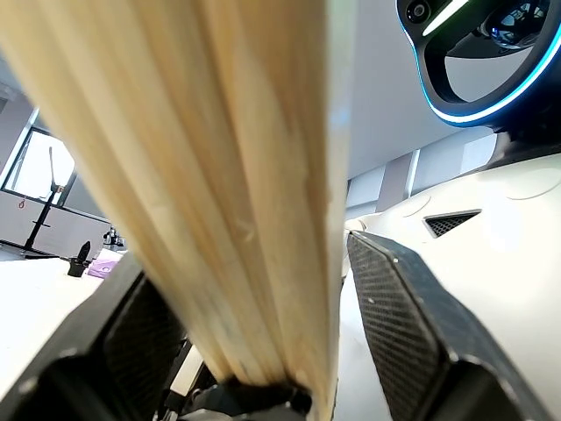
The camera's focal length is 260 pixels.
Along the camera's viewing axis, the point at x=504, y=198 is 12 cm out.
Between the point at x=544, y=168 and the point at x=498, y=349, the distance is 12 cm.
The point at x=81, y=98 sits 3 cm from the camera.
